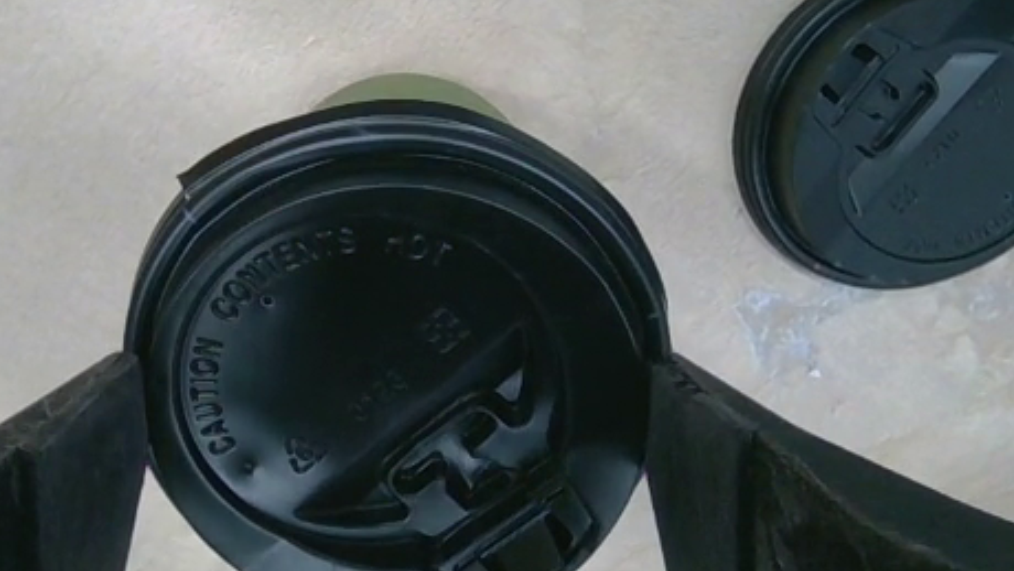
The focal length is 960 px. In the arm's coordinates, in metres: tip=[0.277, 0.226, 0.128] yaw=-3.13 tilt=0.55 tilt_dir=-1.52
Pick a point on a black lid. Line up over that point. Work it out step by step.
Black lid: at (911, 131)
Going straight down, the gripper lands at: (395, 371)
Error right in the image ≈ 0.128 m
Error up in the image ≈ 0.019 m
Image right, in the arm's axes = (cos(yaw), sin(yaw)) = (cos(-3.13), sin(-3.13)) = (-1.000, -0.012)
Image up, in the arm's axes = (-sin(yaw), cos(yaw)) = (0.012, -1.000)
Move = error right × image right + error up × image up = 0.128 × (-1.000, -0.012) + 0.019 × (0.012, -1.000) = (-0.128, -0.021) m
Goal = tip + move = (0.277, 0.226) + (-0.128, -0.021) = (0.149, 0.205) m
Distance to move = √((-0.128)² + (-0.021)²) = 0.130 m
Lined up before moving (within 0.02 m)? 0.130 ≥ 0.02, so no
